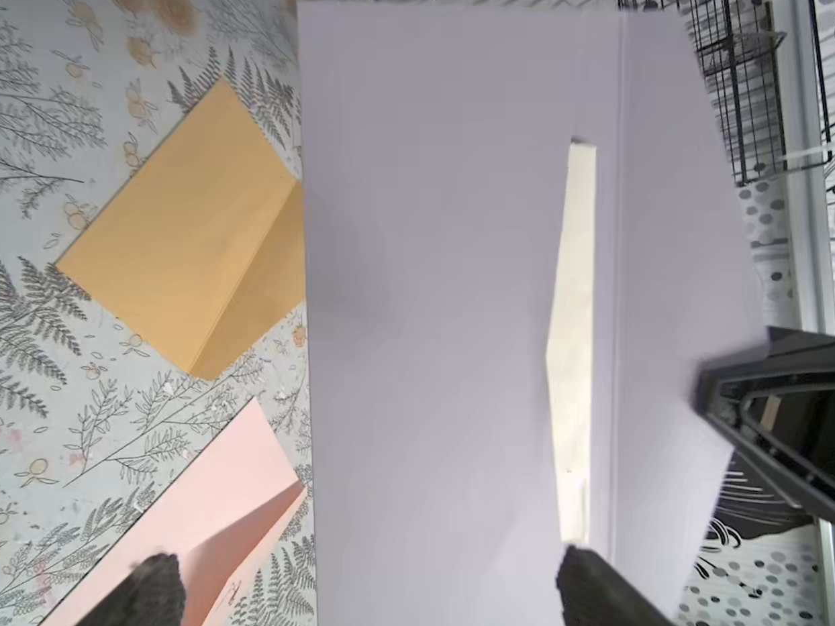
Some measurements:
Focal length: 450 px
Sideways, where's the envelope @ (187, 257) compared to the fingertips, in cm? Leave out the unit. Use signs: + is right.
-13.6
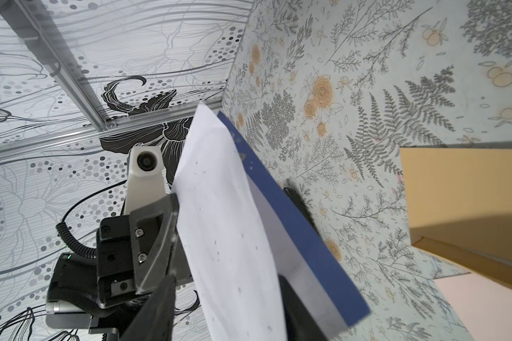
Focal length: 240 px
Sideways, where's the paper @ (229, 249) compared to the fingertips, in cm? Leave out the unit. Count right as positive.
+0.3
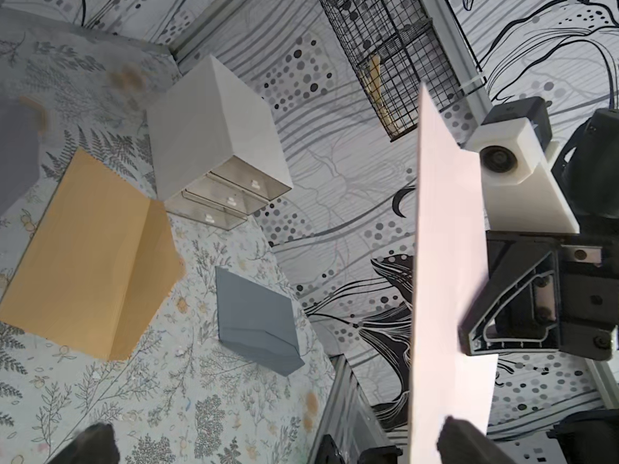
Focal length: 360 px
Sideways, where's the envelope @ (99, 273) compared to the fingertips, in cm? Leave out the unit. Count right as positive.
-19.4
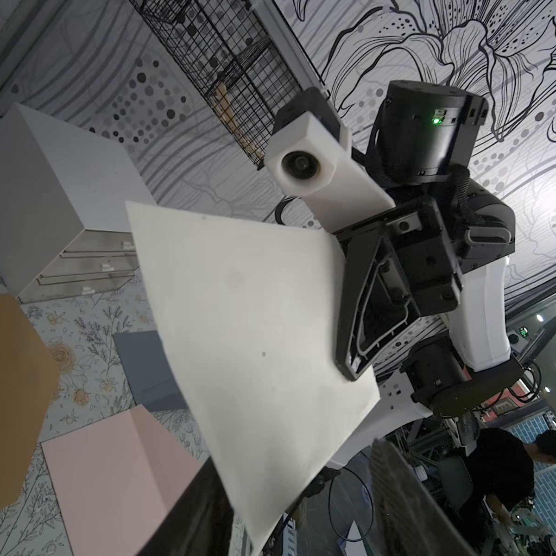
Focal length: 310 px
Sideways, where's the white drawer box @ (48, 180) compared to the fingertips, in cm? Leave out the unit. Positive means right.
-28.7
